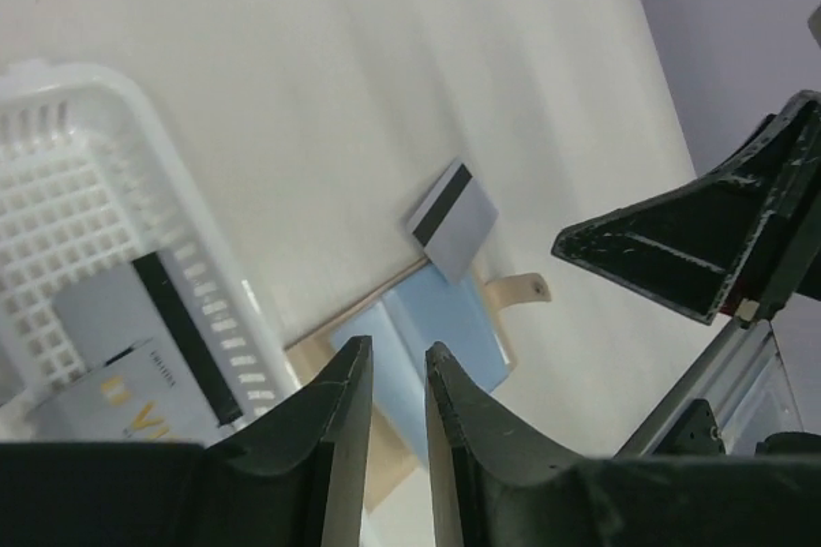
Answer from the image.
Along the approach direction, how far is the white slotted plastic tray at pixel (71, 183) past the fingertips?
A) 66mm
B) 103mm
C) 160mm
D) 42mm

B

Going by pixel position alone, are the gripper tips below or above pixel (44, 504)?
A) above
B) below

A

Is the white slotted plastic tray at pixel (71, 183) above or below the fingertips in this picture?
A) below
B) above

B

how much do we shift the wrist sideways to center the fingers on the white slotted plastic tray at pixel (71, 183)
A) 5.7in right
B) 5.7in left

B

